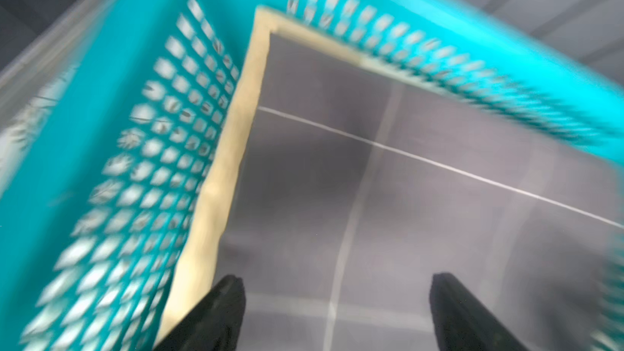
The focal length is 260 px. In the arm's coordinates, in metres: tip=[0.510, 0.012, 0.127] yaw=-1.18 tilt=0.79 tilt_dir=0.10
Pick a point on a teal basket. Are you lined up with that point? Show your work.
Teal basket: at (75, 252)
Spot straight below the gripper: (310, 264)
Error right in the picture ≈ -0.093 m
Error up in the picture ≈ 0.011 m
Picture right, in the arm's axes = (cos(yaw), sin(yaw)) = (cos(-1.18), sin(-1.18)) = (0.381, -0.925)
Picture up, in the arm's axes = (-sin(yaw), cos(yaw)) = (0.925, 0.381)
Move = error right × picture right + error up × picture up = -0.093 × (0.381, -0.925) + 0.011 × (0.925, 0.381) = (-0.025, 0.090) m
New position = tip + move = (0.510, 0.012) + (-0.025, 0.090) = (0.485, 0.102) m
Length of the move = √((-0.025)² + 0.090²) = 0.093 m
Lined up (within 0.02 m)? 0.093 ≥ 0.02, so no
